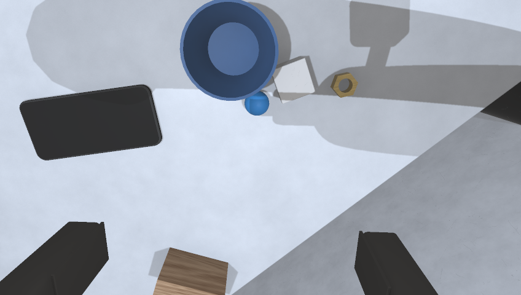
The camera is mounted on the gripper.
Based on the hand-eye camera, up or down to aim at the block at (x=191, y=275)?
Down.
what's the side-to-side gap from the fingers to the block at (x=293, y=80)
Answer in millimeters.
40 mm to the right.
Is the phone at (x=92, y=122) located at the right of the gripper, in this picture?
No.
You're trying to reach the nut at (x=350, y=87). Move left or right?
Right.
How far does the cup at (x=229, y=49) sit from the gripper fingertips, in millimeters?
~296 mm.
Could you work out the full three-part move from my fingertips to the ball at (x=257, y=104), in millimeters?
1 mm to the right / 3 mm up / 266 mm forward.
